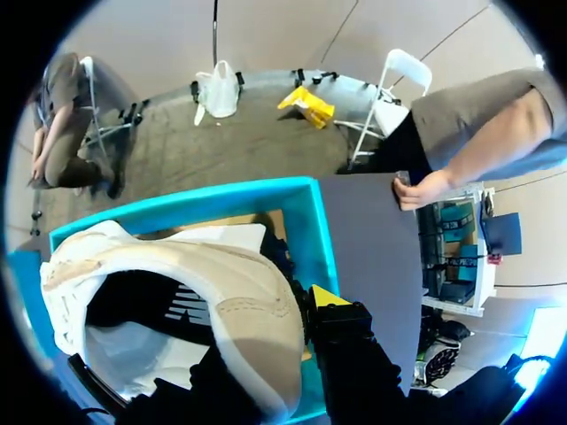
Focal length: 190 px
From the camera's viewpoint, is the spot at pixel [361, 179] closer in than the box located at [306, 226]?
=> nope
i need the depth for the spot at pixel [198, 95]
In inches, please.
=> about 38 inches
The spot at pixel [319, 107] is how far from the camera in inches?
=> about 42 inches
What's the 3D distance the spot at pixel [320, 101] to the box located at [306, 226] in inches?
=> about 47 inches
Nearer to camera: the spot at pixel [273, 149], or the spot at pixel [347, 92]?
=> the spot at pixel [273, 149]
